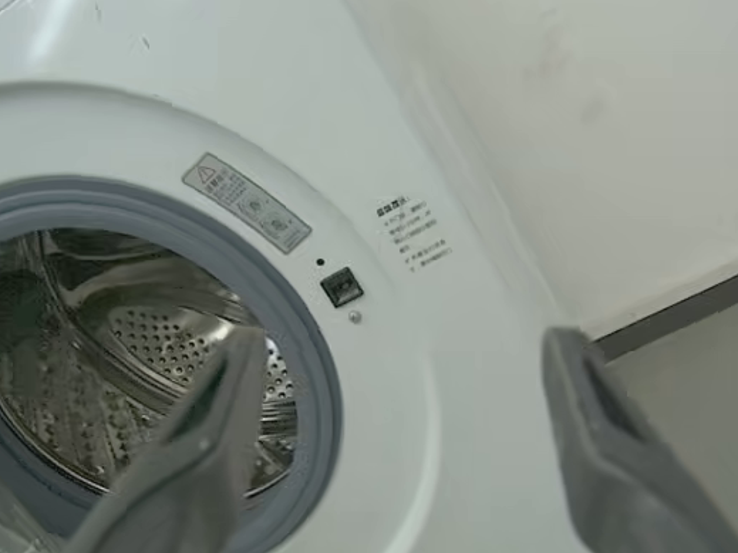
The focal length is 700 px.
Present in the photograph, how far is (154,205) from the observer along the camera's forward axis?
1.537 ft

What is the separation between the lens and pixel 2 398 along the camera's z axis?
24.88 inches

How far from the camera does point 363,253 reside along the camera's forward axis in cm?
46.2

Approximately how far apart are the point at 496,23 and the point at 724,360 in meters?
0.56

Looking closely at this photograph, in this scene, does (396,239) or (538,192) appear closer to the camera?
(396,239)

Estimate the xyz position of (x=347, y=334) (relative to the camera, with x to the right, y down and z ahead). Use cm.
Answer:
(-1.6, 4.1, 49.0)

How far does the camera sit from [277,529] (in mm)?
561

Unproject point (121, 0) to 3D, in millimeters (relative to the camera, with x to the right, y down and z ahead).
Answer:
(-140, -156, 408)

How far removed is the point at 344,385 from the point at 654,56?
2.330 ft

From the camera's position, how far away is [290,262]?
474 millimetres

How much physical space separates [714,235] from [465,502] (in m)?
0.71

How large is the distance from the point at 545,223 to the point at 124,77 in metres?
0.74

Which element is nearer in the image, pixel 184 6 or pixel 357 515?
pixel 184 6

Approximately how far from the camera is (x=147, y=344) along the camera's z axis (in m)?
0.95

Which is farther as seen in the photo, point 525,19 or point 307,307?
point 525,19

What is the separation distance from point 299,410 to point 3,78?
11.28 inches

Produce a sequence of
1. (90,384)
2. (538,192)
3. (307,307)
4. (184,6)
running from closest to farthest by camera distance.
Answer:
(184,6), (307,307), (90,384), (538,192)

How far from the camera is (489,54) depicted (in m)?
0.97

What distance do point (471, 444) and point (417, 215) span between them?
17.2cm

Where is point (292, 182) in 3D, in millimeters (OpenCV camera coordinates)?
(-49, -59, 450)

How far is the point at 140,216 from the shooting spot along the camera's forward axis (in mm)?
470

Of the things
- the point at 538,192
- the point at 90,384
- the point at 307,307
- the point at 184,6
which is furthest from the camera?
the point at 538,192

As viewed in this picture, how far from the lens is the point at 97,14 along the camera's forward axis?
16.22 inches
